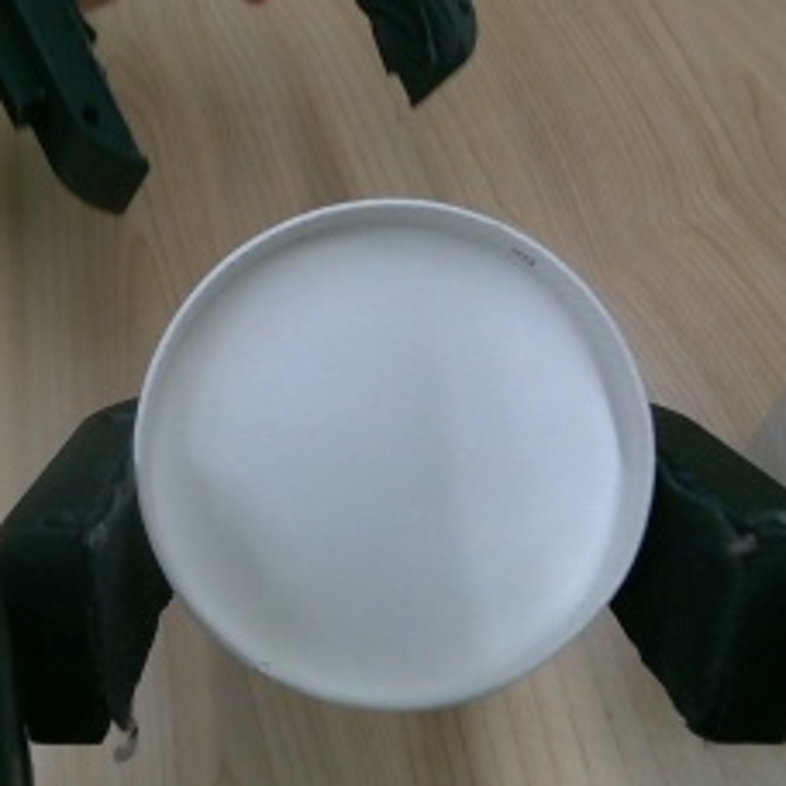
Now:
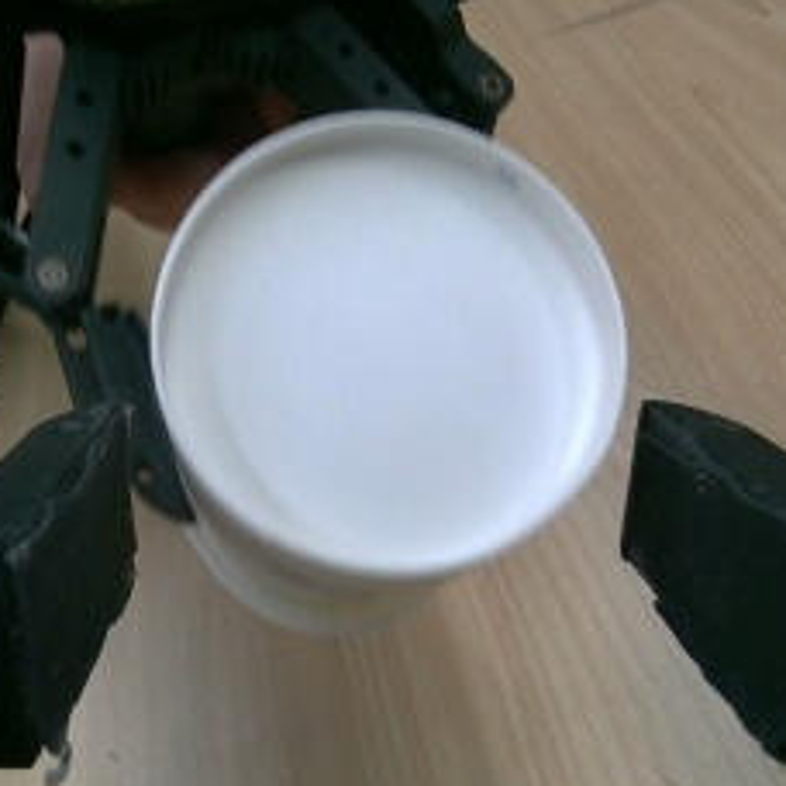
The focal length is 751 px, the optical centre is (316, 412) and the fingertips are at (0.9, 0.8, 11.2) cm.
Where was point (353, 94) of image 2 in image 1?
out of view
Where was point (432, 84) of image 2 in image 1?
out of view
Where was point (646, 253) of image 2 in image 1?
[534, 90]
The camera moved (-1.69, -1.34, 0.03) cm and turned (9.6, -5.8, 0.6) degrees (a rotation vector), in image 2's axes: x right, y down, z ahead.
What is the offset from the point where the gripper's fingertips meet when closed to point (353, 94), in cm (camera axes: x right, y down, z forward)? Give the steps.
In image 1: out of view, so can't triangulate
Depth by eye ≈ 15.0 cm
Right of the camera = (x - centre x) · depth / focal length = (353 - 316) · 15.0 / 751 = 0.7 cm
Down from the camera = (y - centre y) · depth / focal length = (94 - 412) · 15.0 / 751 = -6.4 cm
From the fingertips = (right, down, depth) - fingertips = (0.7, -6.4, 15.0) - (0.9, 0.8, 11.2) = (-0.2, -7.2, 3.8) cm
Between the fingers? no
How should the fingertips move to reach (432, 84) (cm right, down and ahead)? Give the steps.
In image 1: out of view, so can't triangulate
Depth by eye ≈ 16.0 cm
Right of the camera = (x - centre x) · depth / focal length = (432 - 316) · 16.0 / 751 = 2.5 cm
Down from the camera = (y - centre y) · depth / focal length = (84 - 412) · 16.0 / 751 = -7.0 cm
From the fingertips = (right, down, depth) - fingertips = (2.5, -7.0, 16.0) - (0.9, 0.8, 11.2) = (1.6, -7.8, 4.8) cm
Between the fingers? no
